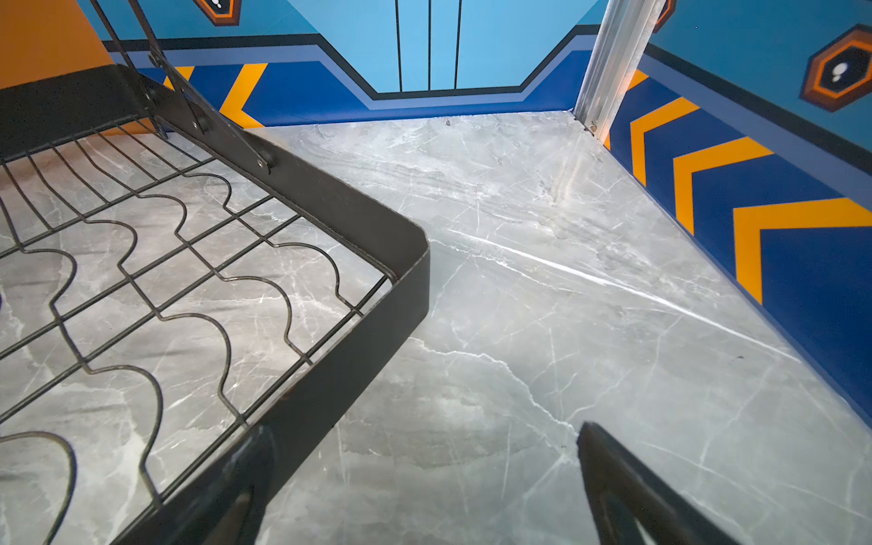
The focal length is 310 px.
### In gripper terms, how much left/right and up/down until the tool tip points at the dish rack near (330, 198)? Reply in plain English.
Move 2.4 inches to the left and 1.5 inches up to align with the dish rack near (330, 198).

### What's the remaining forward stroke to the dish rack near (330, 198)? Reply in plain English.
Around 5.0 inches forward.

